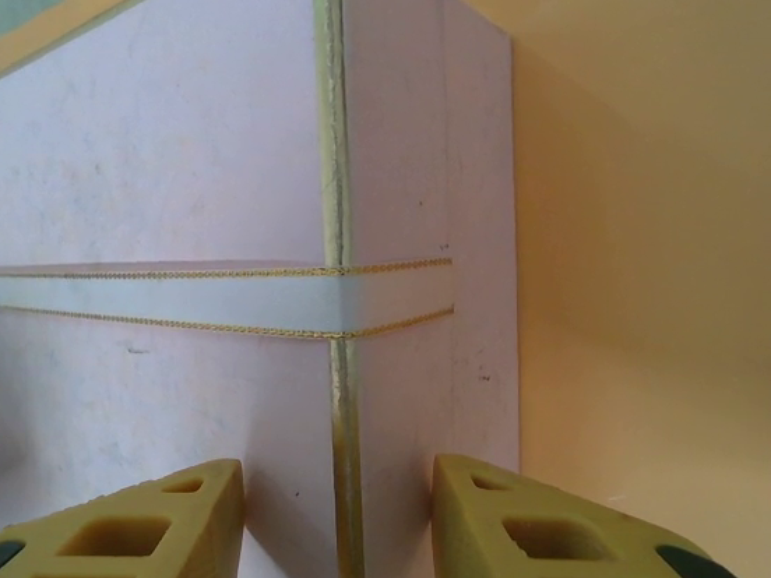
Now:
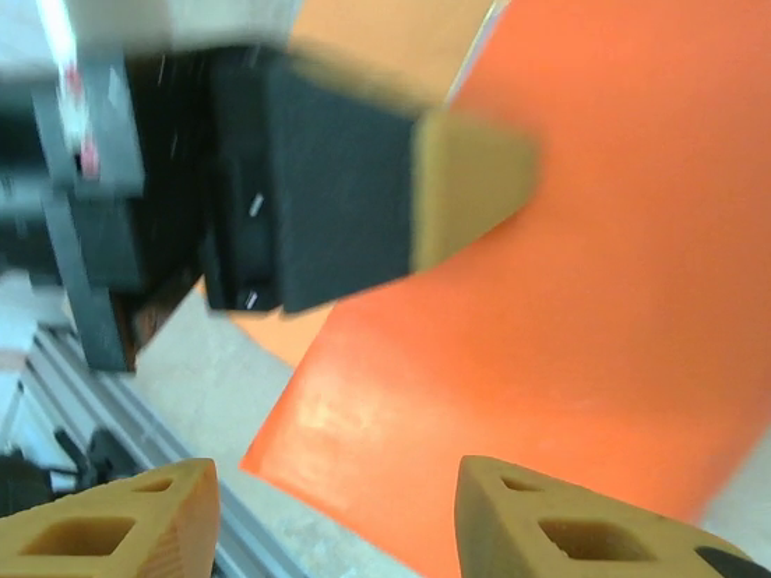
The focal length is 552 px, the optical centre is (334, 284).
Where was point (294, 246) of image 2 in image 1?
out of view
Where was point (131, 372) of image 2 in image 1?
moved
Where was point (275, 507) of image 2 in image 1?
out of view
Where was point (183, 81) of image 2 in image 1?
moved
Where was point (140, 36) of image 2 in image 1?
out of view
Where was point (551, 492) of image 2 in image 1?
on the gripper
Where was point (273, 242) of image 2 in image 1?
out of view
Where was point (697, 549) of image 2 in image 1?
on the gripper
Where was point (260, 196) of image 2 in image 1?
out of view
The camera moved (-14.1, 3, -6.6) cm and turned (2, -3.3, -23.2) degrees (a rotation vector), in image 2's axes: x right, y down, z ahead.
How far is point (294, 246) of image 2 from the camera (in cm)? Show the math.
In image 1: out of view, so can't triangulate
Estimated depth ≈ 12.7 cm
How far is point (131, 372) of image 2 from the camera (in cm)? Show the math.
In image 1: it moved, so can't triangulate
Estimated depth ≈ 11.7 cm
